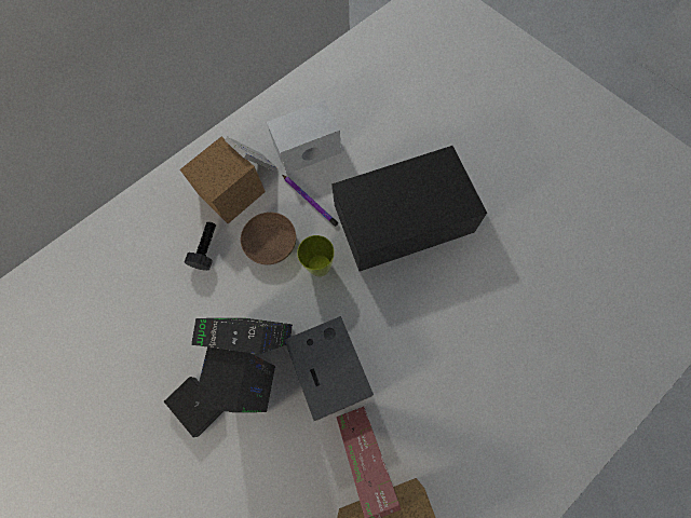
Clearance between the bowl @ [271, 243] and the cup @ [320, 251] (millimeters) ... 24
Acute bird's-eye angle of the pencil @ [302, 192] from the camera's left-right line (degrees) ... 45
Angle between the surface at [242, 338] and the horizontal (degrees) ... 12
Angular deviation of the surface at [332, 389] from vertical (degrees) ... 90
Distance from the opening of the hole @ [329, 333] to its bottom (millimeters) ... 6
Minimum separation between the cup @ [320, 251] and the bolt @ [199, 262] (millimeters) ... 140
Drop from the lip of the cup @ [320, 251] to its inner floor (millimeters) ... 56
